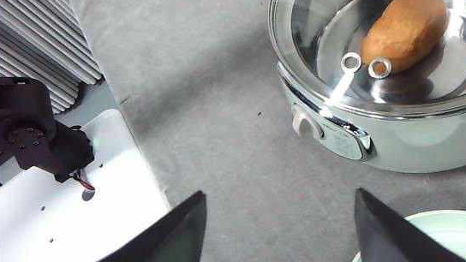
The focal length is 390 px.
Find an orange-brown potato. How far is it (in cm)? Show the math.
Pixel: (413, 23)
Endpoints: (382, 15), (430, 50)
Span in the image = √((430 - 382)² + (50 - 15)²) = 59 px
Real span ≈ 5.7 cm
Depth = focal length · real span / span in the image = 390 · 5.7 / 59 = 37.7 cm
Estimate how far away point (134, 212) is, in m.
0.467
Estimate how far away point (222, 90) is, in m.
0.512
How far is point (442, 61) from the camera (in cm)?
39.9
